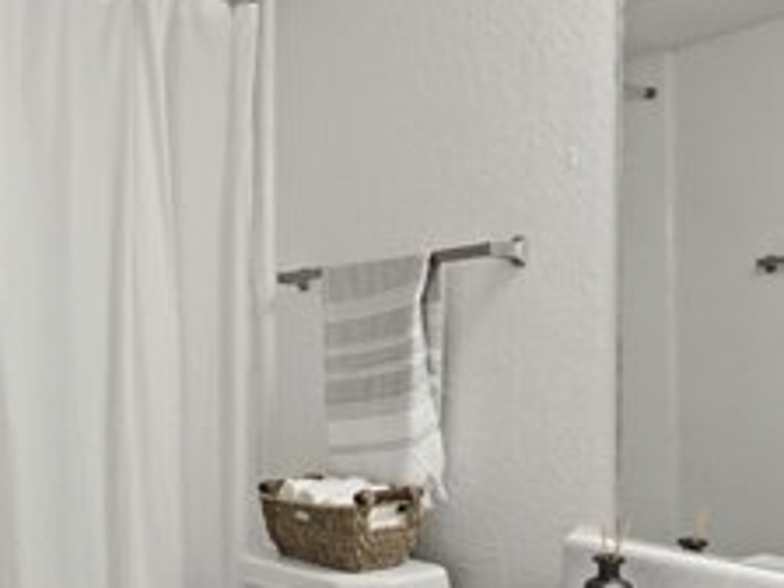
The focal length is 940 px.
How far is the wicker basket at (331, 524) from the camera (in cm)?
166.8
